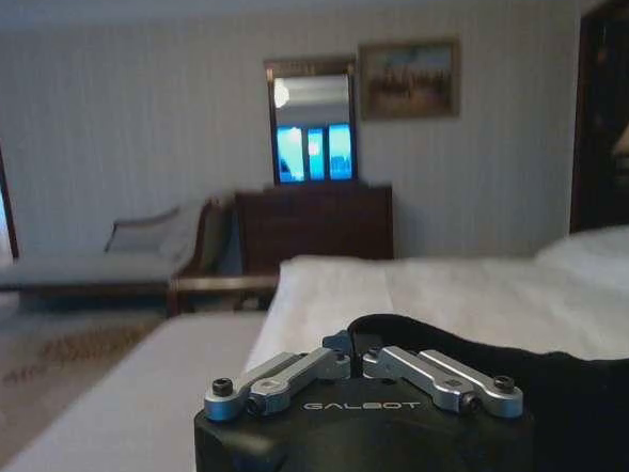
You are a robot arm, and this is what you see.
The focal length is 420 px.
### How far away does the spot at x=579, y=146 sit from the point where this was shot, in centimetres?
324.0

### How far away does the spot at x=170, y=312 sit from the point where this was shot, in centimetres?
166.9

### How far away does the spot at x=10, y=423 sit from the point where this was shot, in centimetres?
177.3

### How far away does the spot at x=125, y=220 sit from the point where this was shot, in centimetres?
364.0

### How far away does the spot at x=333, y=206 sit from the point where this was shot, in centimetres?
305.7

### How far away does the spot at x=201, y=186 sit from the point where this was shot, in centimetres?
357.6

